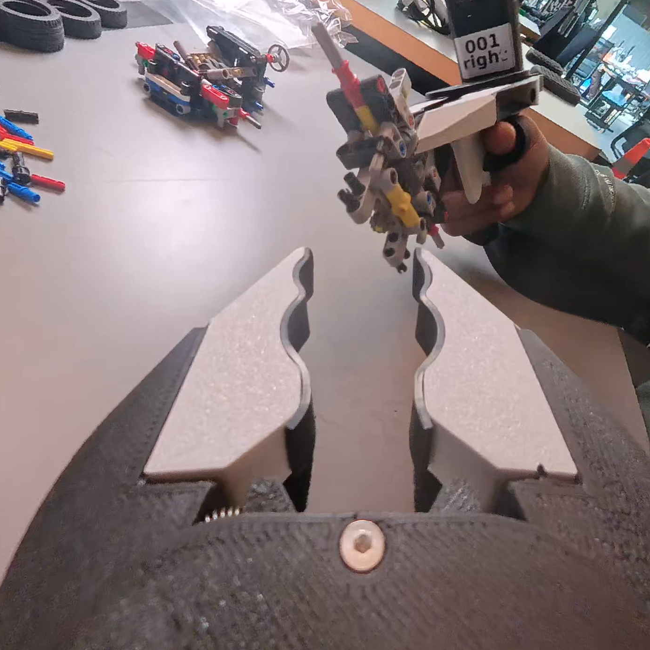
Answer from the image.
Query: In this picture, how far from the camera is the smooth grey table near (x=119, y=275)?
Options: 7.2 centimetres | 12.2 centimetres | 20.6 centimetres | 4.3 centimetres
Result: 20.6 centimetres
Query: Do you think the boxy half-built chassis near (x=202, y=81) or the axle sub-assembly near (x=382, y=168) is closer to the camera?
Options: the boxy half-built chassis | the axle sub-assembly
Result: the axle sub-assembly
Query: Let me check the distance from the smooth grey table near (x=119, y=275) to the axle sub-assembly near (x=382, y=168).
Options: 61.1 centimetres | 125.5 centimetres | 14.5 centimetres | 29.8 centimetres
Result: 14.5 centimetres
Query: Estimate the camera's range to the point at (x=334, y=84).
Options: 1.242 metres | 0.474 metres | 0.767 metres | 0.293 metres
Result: 0.474 metres
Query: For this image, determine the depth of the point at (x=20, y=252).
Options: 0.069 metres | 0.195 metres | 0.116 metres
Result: 0.195 metres
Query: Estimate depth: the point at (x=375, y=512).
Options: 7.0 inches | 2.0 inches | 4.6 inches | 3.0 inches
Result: 7.0 inches
